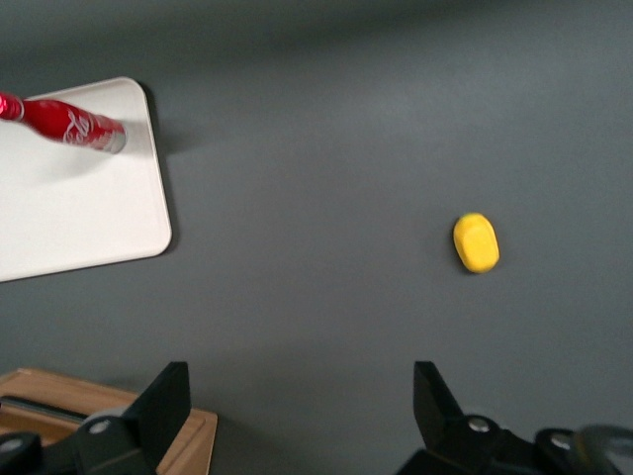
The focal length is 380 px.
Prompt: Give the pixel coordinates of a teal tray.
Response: There isn't a teal tray in this view.

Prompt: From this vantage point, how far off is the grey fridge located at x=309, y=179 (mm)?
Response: The camera can't see the grey fridge from here.

